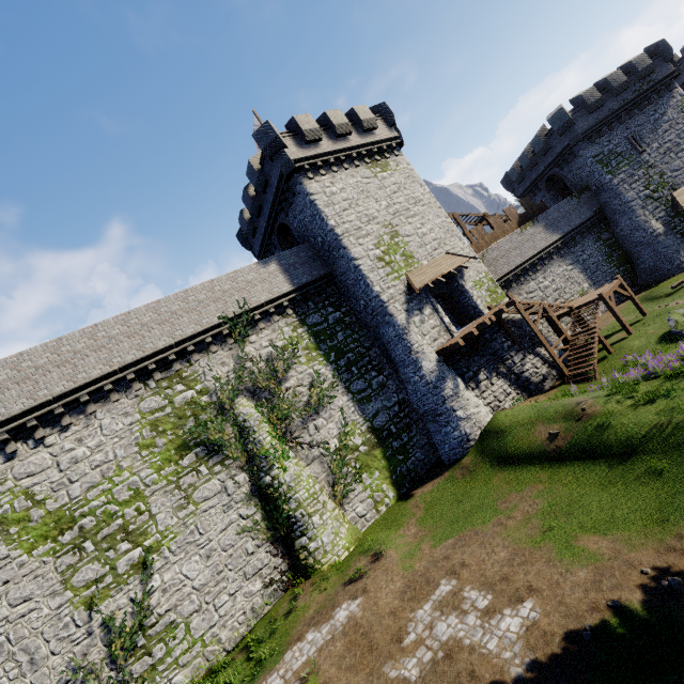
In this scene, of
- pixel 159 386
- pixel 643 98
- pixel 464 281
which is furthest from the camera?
pixel 643 98

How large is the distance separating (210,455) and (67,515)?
19.0 feet

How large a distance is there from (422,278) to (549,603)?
16.5 metres

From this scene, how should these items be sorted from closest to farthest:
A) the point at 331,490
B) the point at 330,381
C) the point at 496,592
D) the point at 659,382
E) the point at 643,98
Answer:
1. the point at 496,592
2. the point at 659,382
3. the point at 331,490
4. the point at 330,381
5. the point at 643,98

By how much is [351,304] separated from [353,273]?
241 cm

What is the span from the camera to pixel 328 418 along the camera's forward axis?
19781 millimetres

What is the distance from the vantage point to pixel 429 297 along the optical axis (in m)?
21.7

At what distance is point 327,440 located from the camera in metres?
19.3

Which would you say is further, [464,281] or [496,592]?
[464,281]

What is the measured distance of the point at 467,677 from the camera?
27.3 feet

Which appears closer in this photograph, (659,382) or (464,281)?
(659,382)

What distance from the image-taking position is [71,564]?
13.8m

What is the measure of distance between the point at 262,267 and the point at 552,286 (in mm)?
23902

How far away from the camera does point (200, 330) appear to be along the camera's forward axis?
18.2 meters

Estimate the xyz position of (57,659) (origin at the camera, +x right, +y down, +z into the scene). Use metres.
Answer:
(-10.63, 11.87, 12.77)

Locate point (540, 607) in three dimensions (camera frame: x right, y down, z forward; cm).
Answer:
(518, 693, 893)

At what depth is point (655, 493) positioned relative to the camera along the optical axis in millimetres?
10227

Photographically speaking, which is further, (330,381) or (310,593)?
(330,381)

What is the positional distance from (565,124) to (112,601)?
142ft

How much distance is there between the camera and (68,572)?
44.9 ft

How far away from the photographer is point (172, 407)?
17000mm

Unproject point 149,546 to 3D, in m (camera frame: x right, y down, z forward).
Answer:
(-8.32, 8.83, 14.76)

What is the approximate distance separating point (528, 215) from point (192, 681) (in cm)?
3696
